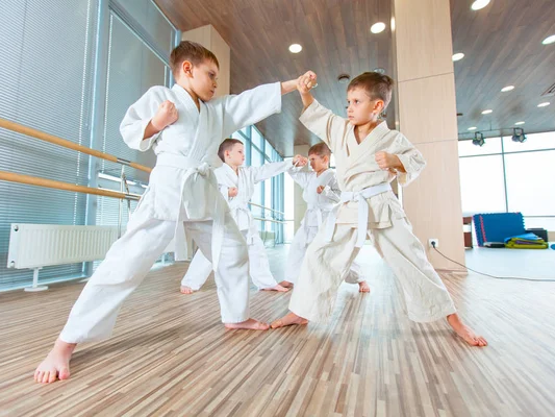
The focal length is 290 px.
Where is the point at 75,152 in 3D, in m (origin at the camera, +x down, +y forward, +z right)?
(-0.47, 2.47, -1.69)

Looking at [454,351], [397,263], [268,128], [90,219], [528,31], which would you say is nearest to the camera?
[454,351]

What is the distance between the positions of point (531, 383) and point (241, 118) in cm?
113

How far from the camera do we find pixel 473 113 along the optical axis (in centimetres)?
702

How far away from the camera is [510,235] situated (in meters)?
6.63

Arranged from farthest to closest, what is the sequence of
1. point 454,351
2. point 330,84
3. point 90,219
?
point 330,84
point 90,219
point 454,351

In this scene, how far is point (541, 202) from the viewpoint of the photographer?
8352 mm

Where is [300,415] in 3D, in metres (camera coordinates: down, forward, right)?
(0.40, 0.56, 0.04)

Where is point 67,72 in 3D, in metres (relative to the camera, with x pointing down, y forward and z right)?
(-1.10, 2.39, -1.70)

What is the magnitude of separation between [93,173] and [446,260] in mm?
3199

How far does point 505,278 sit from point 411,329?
1.72 metres

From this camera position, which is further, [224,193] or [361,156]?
[224,193]

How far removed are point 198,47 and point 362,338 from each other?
3.87 ft

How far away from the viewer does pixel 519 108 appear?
6799 mm

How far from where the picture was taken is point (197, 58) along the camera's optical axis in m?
1.06

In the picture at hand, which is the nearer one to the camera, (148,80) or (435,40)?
(435,40)

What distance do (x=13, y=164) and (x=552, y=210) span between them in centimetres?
1140

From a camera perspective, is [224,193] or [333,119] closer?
[333,119]

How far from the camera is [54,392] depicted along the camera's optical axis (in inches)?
26.0

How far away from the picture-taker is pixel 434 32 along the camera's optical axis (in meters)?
2.73

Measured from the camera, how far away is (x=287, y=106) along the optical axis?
21.0ft

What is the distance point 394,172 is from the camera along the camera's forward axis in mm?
1119

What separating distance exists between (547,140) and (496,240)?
4.17 metres
